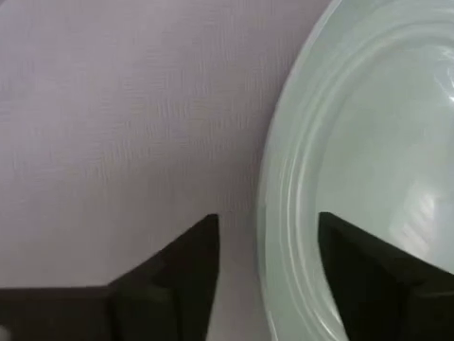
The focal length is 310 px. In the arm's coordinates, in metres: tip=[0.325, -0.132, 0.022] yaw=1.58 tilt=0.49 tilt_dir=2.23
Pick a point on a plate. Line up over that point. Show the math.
Plate: at (402, 150)
Where the gripper would land: (237, 212)
Offset right in the image ~ 0.103 m
Offset up in the image ~ 0.028 m
Image right, in the arm's axes = (cos(yaw), sin(yaw)) = (cos(1.58), sin(1.58)) = (-0.009, 1.000)
Image up, in the arm's axes = (-sin(yaw), cos(yaw)) = (-1.000, -0.009)
Move = offset right * image right + offset up * image up = 0.103 * (-0.009, 1.000) + 0.028 * (-1.000, -0.009) = (-0.029, 0.103) m
New position = tip + move = (0.325, -0.132) + (-0.029, 0.103) = (0.296, -0.029) m
Length of the move = sqrt((-0.029)**2 + 0.103**2) = 0.107 m
Lined up before moving (within 0.02 m)? 0.107 >= 0.02, so no
